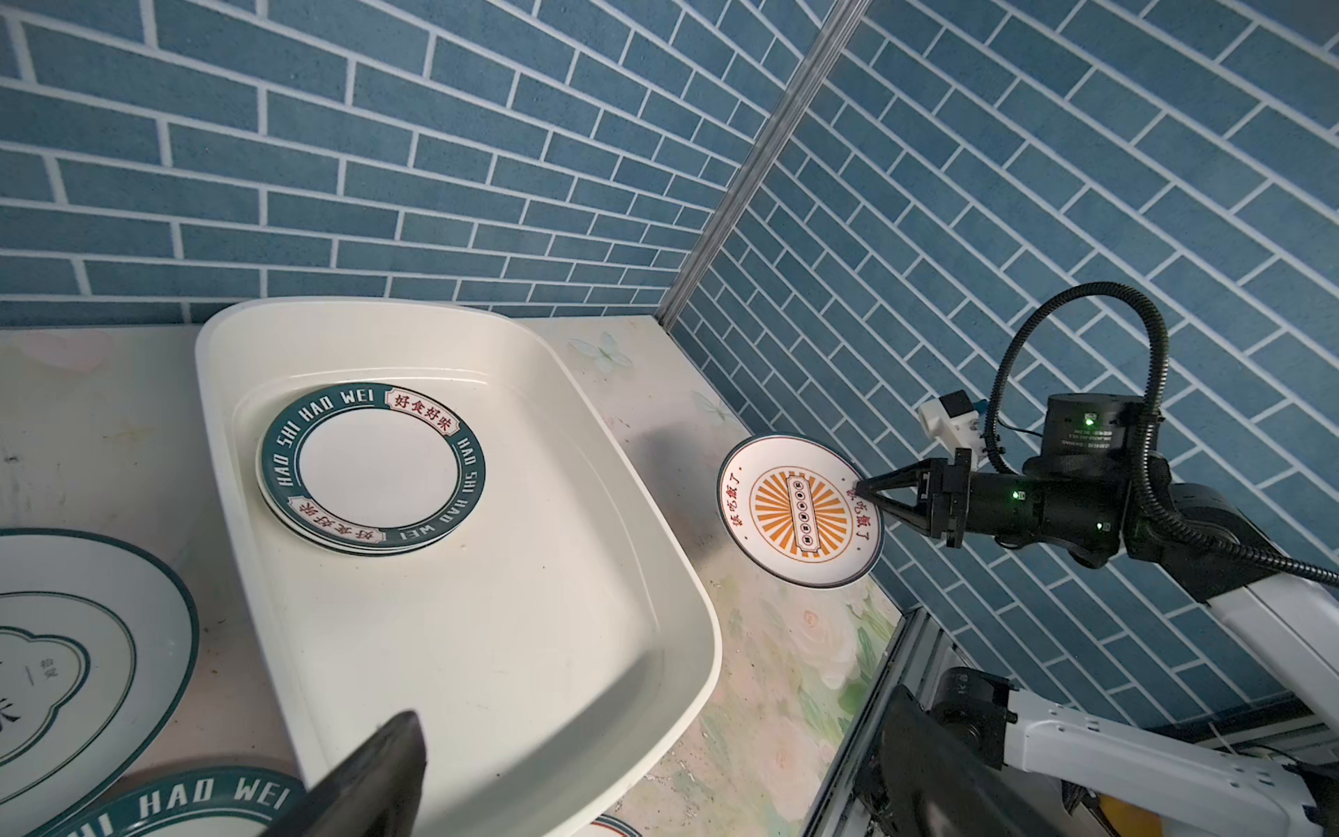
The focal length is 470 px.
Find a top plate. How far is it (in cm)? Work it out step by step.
Location: (797, 518)
Opposite edges: (721, 471), (878, 550)
Size in the image = √((878 - 721)² + (550 - 471)²) = 176 px
True size ≈ 17.4 cm
Distance = focal length · true size / size in the image = 470 · 17.4 / 176 = 46.5 cm
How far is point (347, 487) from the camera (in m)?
0.42
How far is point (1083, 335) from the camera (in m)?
0.63
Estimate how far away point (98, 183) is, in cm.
36.7
